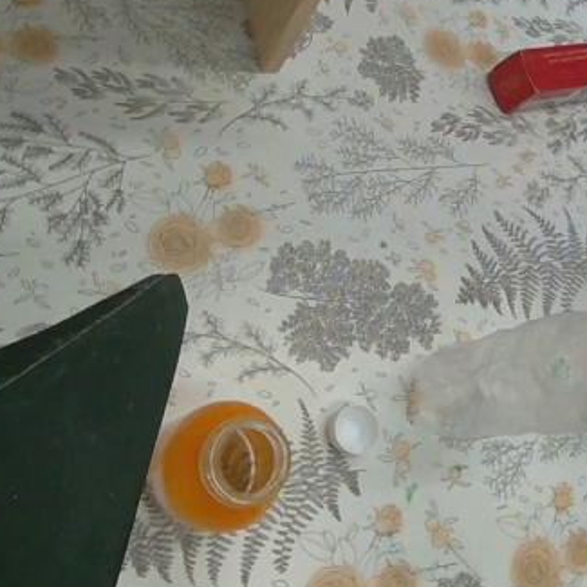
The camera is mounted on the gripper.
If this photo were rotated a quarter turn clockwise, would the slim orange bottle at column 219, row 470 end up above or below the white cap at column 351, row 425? above
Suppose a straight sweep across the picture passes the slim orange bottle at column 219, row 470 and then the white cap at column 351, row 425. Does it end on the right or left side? right
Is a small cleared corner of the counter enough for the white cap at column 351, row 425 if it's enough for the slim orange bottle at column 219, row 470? yes
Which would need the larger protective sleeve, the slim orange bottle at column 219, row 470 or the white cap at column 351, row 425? the slim orange bottle
